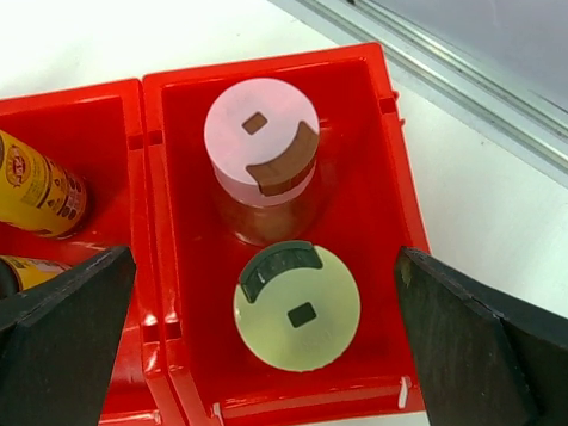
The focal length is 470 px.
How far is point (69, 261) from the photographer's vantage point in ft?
0.92

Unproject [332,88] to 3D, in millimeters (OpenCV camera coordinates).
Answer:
(25, -64, 242)

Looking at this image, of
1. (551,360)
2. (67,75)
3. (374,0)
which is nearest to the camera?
(551,360)

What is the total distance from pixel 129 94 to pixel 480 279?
8.63 inches

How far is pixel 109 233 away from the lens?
282 millimetres

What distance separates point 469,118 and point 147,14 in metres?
0.23

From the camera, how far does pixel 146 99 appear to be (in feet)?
0.72

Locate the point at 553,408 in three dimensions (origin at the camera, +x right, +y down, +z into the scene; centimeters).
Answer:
(3.8, 2.8, 6.9)

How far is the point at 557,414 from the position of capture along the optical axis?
68 millimetres

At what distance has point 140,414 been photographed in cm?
22.6

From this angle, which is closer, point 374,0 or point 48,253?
point 48,253

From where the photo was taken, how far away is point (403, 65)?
1.068ft

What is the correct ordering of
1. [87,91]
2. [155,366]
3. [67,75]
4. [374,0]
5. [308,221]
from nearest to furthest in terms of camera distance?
[155,366]
[87,91]
[308,221]
[67,75]
[374,0]

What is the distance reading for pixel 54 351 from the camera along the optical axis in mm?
95

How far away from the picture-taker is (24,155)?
8.22 inches

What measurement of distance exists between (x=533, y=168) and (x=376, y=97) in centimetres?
13.4

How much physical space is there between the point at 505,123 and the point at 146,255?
0.25 m

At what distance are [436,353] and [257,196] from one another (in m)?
0.10

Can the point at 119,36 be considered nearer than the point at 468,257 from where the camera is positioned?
No

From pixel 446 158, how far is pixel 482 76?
8.5 centimetres

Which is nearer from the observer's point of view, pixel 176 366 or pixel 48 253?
pixel 176 366

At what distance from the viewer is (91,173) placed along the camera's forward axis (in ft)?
0.91

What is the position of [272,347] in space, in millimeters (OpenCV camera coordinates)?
(-4, 47, 167)
